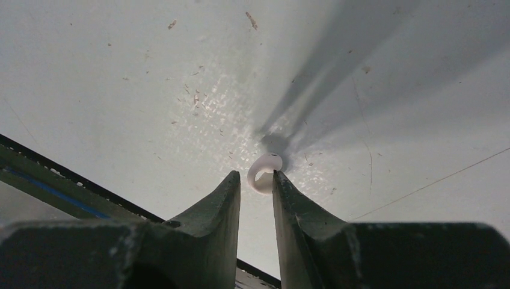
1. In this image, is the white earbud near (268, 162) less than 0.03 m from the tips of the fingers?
Yes.
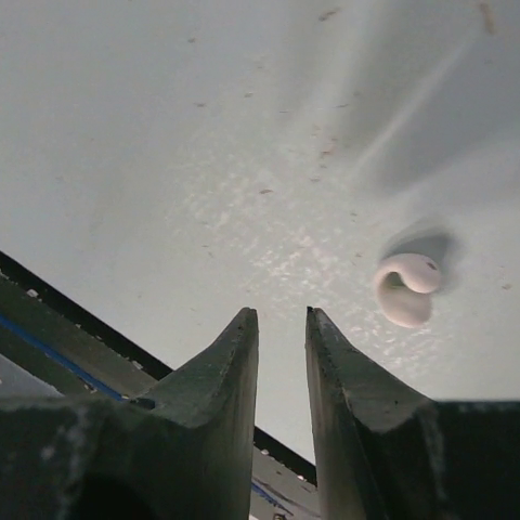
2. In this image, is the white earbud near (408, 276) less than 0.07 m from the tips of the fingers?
Yes.
